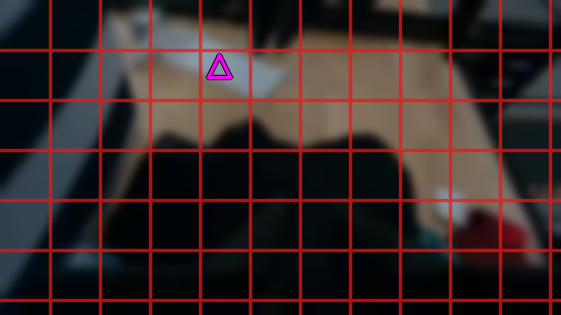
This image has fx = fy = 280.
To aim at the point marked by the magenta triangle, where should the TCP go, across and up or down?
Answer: Left: 11.9 cm / up: 4.0 cm.
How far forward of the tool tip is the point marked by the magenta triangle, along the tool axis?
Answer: About 40.7 cm.
